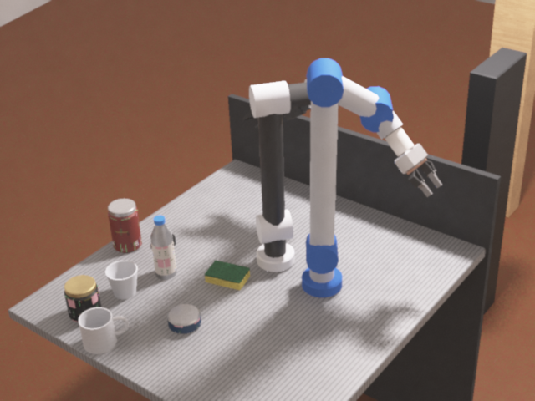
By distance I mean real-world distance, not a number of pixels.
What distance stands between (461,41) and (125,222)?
150.55 inches

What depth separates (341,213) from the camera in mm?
2619

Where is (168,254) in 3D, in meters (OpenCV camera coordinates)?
(-0.267, 0.145, 2.338)

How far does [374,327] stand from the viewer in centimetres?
218.2

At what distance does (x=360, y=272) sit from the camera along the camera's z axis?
2371 millimetres

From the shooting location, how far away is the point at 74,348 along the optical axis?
2.160m

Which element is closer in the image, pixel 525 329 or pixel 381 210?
pixel 381 210

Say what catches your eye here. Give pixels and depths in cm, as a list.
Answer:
- sponge (227, 275): 233.7 cm
- mug (99, 330): 210.1 cm

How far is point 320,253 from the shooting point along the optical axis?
7.270 feet

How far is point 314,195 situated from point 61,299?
29.37 inches

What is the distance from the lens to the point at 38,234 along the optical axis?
13.092 ft

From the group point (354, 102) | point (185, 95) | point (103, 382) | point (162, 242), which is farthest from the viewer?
point (185, 95)

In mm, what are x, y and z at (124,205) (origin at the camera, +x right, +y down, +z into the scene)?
(-402, 13, 2447)

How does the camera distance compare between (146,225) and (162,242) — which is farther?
(146,225)

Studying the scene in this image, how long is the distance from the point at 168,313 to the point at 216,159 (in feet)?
7.716

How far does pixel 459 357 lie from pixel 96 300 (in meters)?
1.164

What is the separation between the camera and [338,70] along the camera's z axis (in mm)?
1996

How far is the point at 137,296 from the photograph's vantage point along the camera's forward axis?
232.0 centimetres
